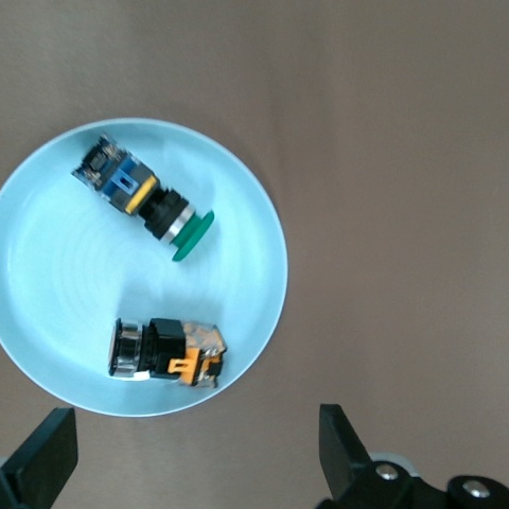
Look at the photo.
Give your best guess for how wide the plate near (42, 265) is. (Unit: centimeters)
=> around 18.5 centimeters
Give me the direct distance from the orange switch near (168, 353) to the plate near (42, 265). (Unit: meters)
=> around 0.098 meters
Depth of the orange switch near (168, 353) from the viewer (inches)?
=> around 9.5 inches
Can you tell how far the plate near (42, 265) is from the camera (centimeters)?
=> around 25.8 centimeters
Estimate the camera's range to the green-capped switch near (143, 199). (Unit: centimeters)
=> around 22.4 centimeters
